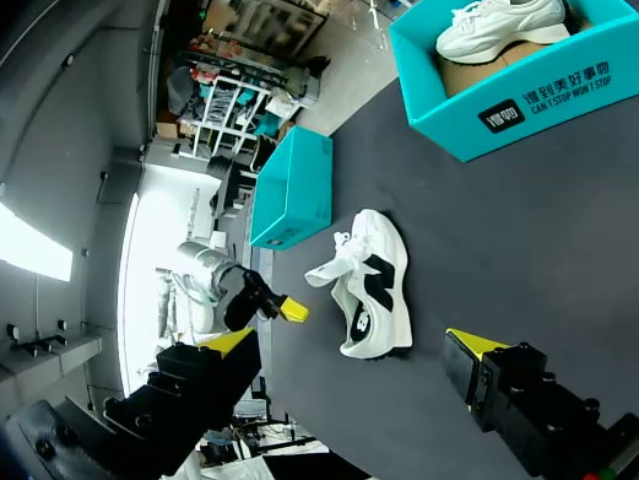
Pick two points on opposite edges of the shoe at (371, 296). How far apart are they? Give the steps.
True span: about 23.5 cm
Edges: (342, 233), (396, 348)
Apparent span = sqrt((396 - 342)^2 + (348 - 233)^2) = 127 px
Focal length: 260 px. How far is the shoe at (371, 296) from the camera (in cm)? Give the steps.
Depth = focal length * true span / apparent span = 260 * 23.5 / 127 = 48.1 cm
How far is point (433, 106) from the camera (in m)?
0.36
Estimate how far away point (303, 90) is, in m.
2.96
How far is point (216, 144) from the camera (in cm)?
397.6
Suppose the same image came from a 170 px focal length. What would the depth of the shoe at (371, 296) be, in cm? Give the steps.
Depth = focal length * true span / apparent span = 170 * 23.5 / 127 = 31.5 cm
